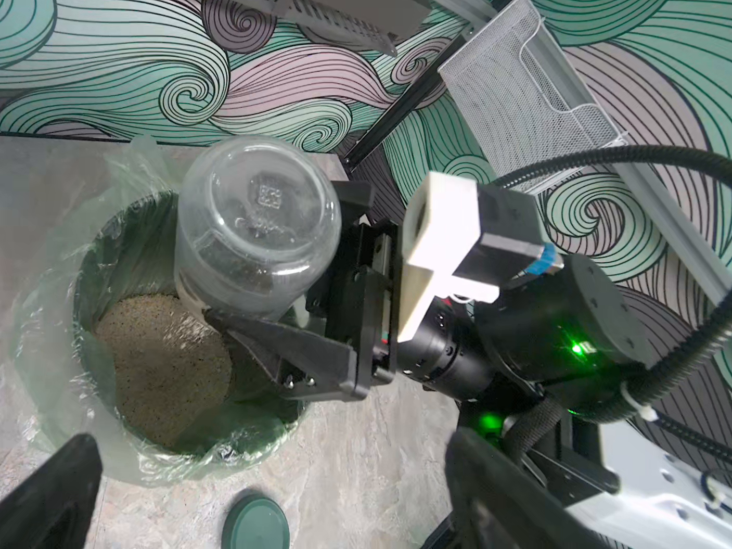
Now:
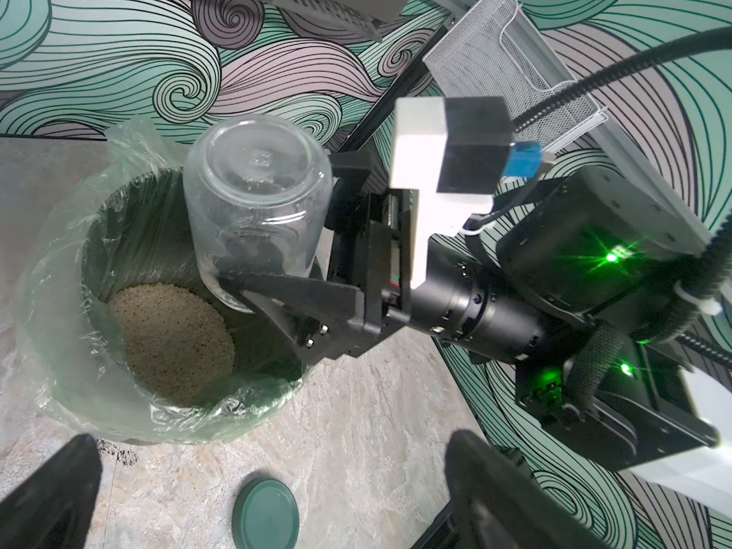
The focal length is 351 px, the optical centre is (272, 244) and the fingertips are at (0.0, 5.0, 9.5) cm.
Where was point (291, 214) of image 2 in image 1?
[295, 269]
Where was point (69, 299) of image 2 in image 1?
[60, 337]
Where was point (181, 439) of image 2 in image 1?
[170, 483]
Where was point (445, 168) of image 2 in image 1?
[466, 259]
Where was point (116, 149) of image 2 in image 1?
[116, 171]
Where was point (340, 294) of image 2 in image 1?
[334, 353]
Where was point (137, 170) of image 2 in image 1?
[136, 194]
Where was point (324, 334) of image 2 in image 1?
[311, 386]
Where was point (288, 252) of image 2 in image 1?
[285, 300]
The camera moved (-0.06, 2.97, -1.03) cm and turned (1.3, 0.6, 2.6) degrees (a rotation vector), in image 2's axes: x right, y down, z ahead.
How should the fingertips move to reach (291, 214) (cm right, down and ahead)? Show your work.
Match in image 1: (295, 269)
Lens distortion: small
Without the rotation = (295, 269) rotated by (-1.3, -0.6, -2.6) degrees = (293, 276)
Parallax in y = 276 - 214 = 62 px
Pixels from centre = 276 - 244 = 32 px
Depth = (focal length * move down - pixels from centre * move ahead) / parallax = (351 * 2.97 - 32 * (-1.03)) / 62 = (1042.47 - (-32.96)) / 62 = 1075.43 / 62 = 17.3 cm
Right of the camera = (x - centre x) * depth / focal length = (291 - 272) * 17.3 / 351 = 0.9 cm
Down from the camera = (y - centre y) * depth / focal length = (214 - 244) * 17.3 / 351 = -1.5 cm
Offset = (right, down, depth) - fingertips = (0.9, -1.5, 17.3) - (0.0, 5.0, 9.5) = (0.9, -6.5, 7.8) cm
Between the fingers? no
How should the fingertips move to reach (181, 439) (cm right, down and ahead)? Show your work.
Match in image 1: (170, 483)
Lens distortion: small
Without the rotation = (170, 483) rotated by (-1.3, -0.6, -2.6) degrees = (176, 500)
Parallax in y = 500 - 439 = 61 px
Pixels from centre = 500 - 244 = 256 px
Depth = (focal length * move down - pixels from centre * move ahead) / parallax = (351 * 2.97 - 256 * (-1.03)) / 61 = (1042.47 - (-263.68)) / 61 = 1306.15 / 61 = 21.4 cm
Right of the camera: about -5.5 cm
Down from the camera: about 11.2 cm
Offset = (right, down, depth) - fingertips = (-5.5, 11.2, 21.4) - (0.0, 5.0, 9.5) = (-5.5, 6.2, 11.9) cm
Between the fingers? no
